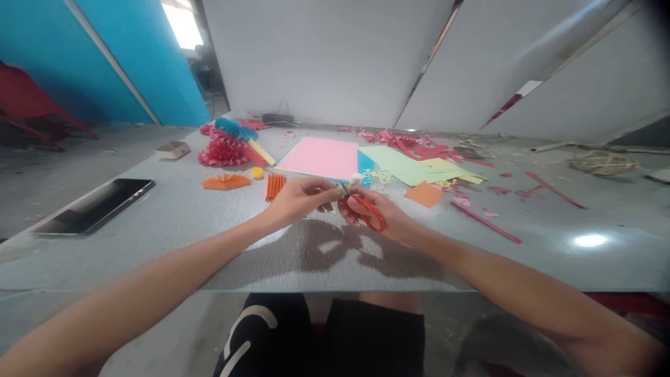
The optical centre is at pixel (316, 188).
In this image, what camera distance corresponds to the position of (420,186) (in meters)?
0.446

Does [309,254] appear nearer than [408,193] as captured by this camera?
Yes

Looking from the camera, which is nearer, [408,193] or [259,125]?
[408,193]

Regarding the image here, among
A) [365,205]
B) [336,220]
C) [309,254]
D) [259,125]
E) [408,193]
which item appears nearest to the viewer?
[365,205]

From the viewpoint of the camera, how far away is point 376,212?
21.7cm

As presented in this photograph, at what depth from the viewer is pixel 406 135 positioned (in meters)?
0.795

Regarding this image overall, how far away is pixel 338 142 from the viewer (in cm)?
66.7

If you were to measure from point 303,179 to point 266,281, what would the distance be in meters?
0.195

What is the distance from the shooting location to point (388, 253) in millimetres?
280

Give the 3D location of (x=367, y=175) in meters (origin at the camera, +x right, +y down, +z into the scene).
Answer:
(0.143, -0.050, 0.470)

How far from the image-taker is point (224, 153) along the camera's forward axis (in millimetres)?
451

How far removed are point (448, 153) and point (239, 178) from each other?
2.538 ft

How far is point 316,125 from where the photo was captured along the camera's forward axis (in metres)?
0.831

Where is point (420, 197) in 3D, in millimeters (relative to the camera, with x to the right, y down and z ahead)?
(259, 28, 414)

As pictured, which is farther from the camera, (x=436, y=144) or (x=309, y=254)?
(x=436, y=144)

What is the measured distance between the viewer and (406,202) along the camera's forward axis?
15.64 inches

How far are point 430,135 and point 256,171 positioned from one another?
891 mm

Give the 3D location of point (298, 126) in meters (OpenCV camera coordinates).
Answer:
(-0.083, -0.396, 0.798)

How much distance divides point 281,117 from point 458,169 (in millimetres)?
732

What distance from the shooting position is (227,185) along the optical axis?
1.250 feet

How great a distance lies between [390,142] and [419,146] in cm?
11.9

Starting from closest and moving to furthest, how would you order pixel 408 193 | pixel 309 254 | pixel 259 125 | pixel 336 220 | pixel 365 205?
pixel 365 205
pixel 309 254
pixel 336 220
pixel 408 193
pixel 259 125

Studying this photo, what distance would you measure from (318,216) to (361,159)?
344 mm
